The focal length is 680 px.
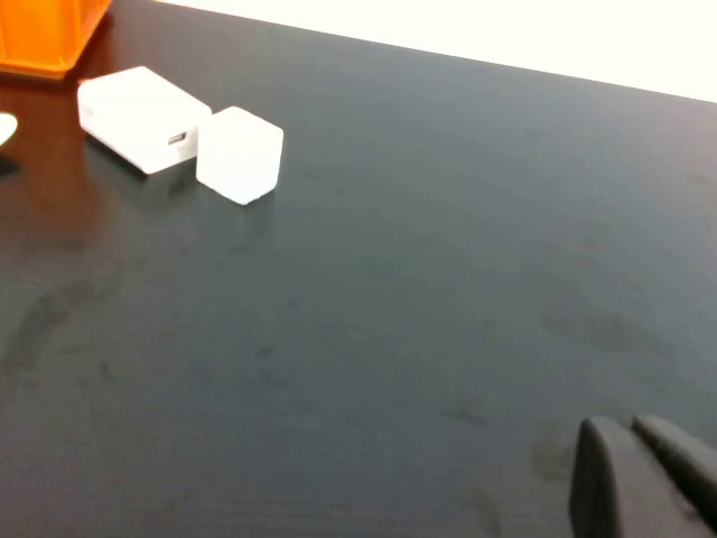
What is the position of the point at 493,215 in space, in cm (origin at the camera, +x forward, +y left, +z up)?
(39.0, -7.9, 3.9)

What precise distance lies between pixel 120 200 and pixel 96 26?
20.4 centimetres

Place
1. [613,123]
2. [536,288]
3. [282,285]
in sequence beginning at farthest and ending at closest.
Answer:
[613,123] → [536,288] → [282,285]

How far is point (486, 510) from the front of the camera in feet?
0.80

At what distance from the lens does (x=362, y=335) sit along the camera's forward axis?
0.30 meters

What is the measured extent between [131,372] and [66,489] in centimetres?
5.1

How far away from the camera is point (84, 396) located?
0.25m

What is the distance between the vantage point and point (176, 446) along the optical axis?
0.24 metres

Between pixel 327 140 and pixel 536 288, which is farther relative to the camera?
pixel 327 140

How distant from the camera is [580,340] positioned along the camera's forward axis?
12.69 inches

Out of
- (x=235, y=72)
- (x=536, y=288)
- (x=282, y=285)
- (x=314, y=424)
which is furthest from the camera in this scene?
(x=235, y=72)

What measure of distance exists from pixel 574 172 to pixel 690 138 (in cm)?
14.1

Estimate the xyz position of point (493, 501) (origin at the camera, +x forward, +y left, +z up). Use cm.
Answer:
(24.7, -4.9, -7.9)

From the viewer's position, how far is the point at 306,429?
254 millimetres

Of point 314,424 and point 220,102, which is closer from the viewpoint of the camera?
point 314,424

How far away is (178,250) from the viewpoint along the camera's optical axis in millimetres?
316

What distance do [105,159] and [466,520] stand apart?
0.25m

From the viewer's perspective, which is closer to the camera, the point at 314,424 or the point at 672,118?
the point at 314,424

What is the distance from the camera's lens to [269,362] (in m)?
0.28

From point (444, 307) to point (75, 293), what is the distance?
0.533ft

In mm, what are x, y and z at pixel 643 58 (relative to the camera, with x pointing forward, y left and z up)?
(590, -247, 194)

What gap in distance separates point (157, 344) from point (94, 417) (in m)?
0.04

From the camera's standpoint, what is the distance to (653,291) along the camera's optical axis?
1.190 ft
